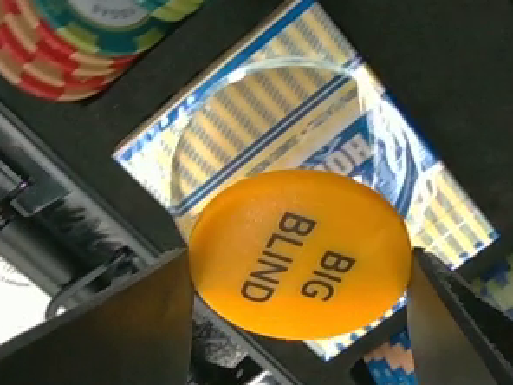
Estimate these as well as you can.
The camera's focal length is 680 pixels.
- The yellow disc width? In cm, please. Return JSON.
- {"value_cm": 4.7}
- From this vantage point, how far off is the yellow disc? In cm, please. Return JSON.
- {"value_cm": 14.3}
